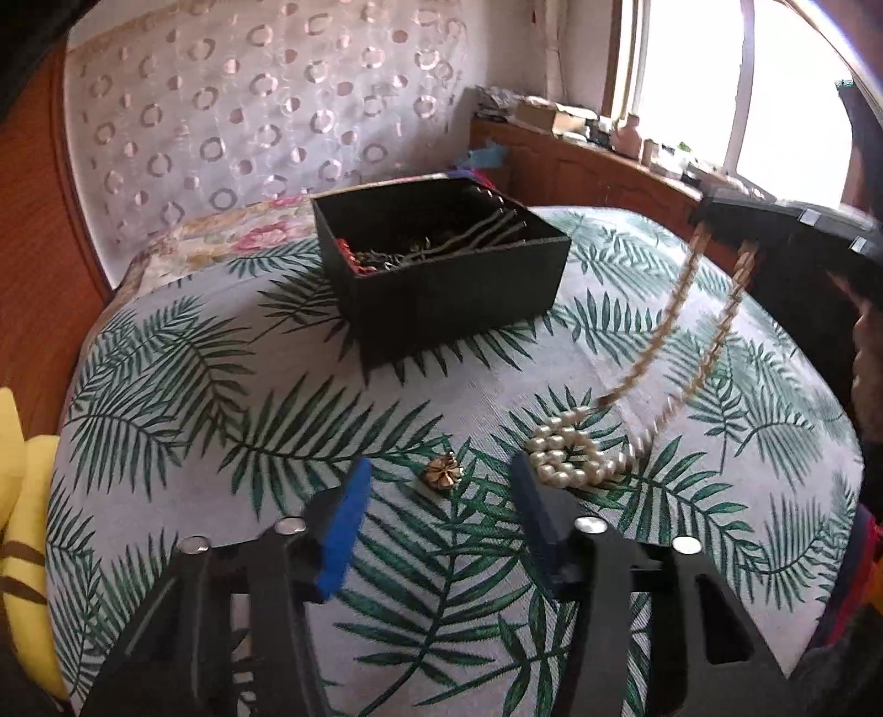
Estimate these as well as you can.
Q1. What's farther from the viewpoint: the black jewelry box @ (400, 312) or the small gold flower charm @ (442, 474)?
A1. black jewelry box

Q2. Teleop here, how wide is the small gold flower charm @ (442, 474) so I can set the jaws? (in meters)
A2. 0.016

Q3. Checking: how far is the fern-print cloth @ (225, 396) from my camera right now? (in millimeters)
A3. 161

